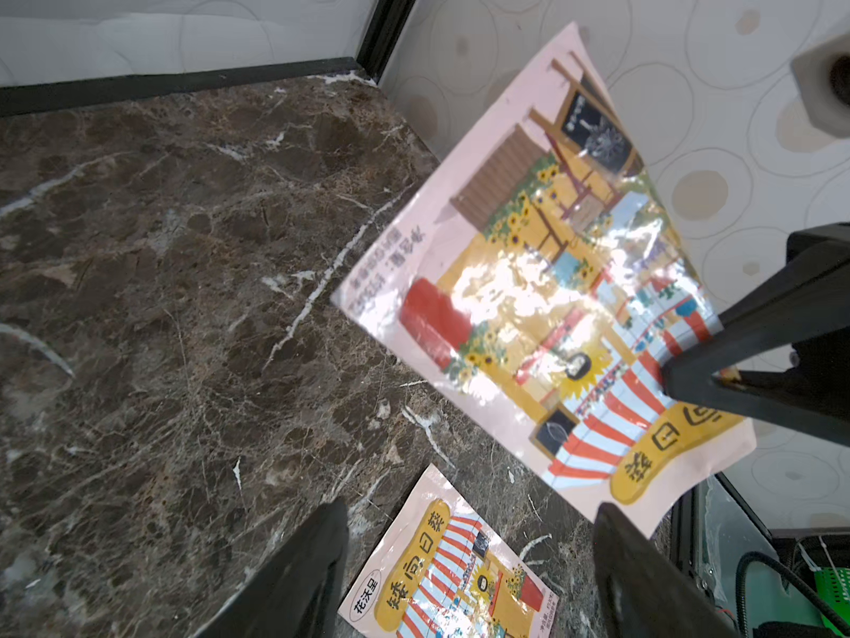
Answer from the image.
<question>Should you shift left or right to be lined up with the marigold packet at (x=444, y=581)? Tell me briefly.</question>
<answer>I'd say left.</answer>
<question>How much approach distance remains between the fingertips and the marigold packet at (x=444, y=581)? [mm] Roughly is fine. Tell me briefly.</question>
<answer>Still 100 mm.</answer>
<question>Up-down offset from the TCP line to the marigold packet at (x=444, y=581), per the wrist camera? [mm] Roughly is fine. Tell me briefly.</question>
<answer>208 mm down relative to the gripper axis.</answer>
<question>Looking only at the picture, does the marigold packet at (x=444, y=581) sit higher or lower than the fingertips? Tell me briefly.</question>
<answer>In the picture, the marigold packet at (x=444, y=581) appears lower than the fingertips.</answer>
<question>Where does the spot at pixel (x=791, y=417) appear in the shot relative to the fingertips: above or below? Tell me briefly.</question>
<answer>The spot at pixel (x=791, y=417) appears above the fingertips in the shot.</answer>
